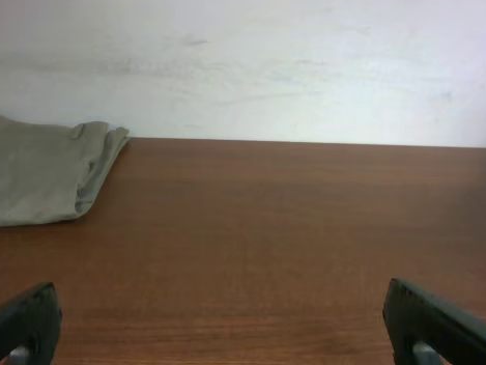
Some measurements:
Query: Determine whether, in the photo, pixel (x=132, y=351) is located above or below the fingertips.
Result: In the photo, pixel (x=132, y=351) is below the fingertips.
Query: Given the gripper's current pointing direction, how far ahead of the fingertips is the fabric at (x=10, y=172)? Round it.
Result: Approximately 33 centimeters.
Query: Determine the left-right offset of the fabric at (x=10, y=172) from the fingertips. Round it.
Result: I'd say 28 centimeters left.
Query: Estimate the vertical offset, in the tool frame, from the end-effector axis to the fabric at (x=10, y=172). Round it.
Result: It's 11 centimeters down.
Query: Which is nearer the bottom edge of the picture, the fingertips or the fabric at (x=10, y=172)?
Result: The fingertips are closer to the bottom edge than the fabric at (x=10, y=172).
